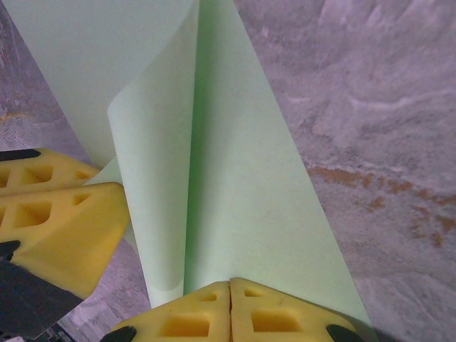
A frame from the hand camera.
Q1. how should the end effector move to reach the paper at 118,71, relative to itself
Measure in mm.
A1. left 35, up 64, forward 28

